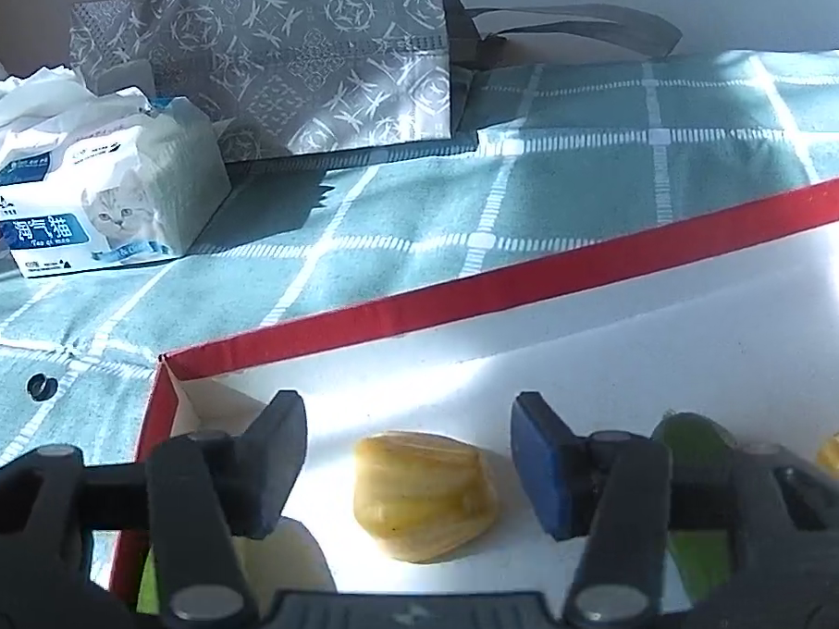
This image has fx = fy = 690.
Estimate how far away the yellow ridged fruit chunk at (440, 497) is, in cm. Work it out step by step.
Real span ≈ 4.1 cm
Edges: (351, 497), (496, 497)
Span in the image = 496 - 351 = 145 px
Depth = focal length × real span / span in the image = 690 × 4.1 / 145 = 19.5 cm
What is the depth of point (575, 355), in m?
0.247
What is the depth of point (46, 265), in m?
0.400
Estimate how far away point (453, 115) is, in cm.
44.2
